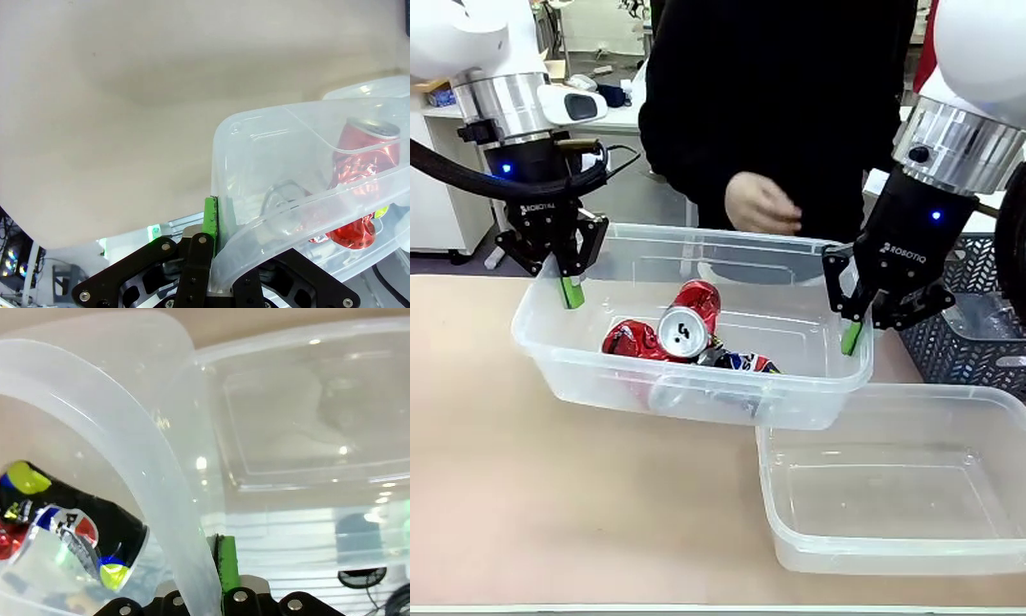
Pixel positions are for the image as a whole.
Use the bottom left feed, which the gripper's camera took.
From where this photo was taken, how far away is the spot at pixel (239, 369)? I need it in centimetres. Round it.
32
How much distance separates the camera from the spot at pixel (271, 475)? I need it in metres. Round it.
0.37
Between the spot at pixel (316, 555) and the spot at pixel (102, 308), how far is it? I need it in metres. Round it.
0.39
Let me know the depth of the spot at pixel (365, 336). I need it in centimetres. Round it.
27
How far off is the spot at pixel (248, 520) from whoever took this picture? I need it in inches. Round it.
16
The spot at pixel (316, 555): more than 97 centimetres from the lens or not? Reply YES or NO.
NO.
